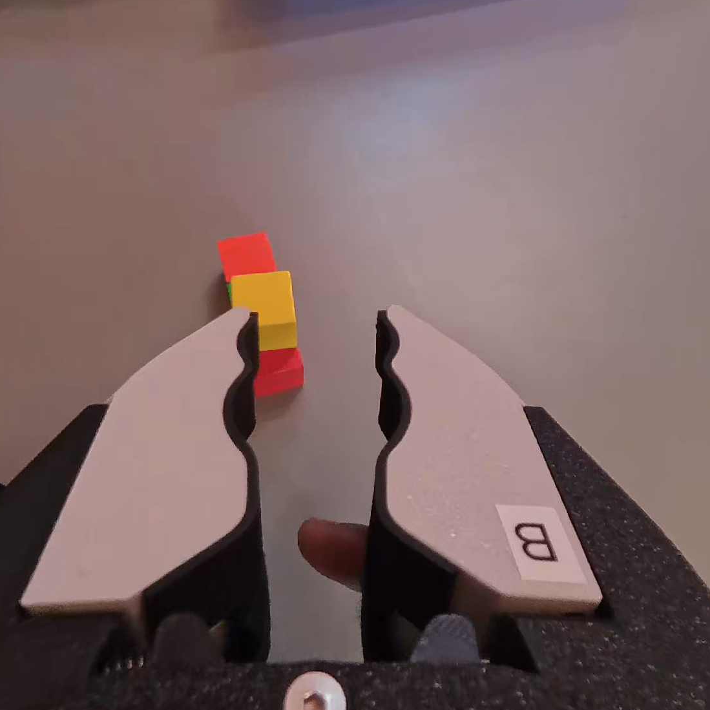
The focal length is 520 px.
how far away is the grey table at pixel 577,264 from the red cube at pixel 278,370
[m] 0.142 meters
Depth-wise, which is further back, the grey table at pixel 577,264 or the red cube at pixel 278,370? That would be the grey table.
What's the camera depth reading for the surface at 197,557 in m? Around 0.067 meters.
How long would a straight line from the surface at 406,272 to the surface at 252,657 be in m? Looks like 0.155 meters.
How far into the scene is the surface at 622,214, counting from the camera in m? It's roughly 0.247 meters from the lens.
Between the surface at 566,178 and the surface at 252,657, which is at greater depth? It would be the surface at 566,178.
Range to the surface at 406,272 in m? Looks like 0.226 meters.
Quick one: depth of the surface at 475,256 in m? That's 0.232 meters.
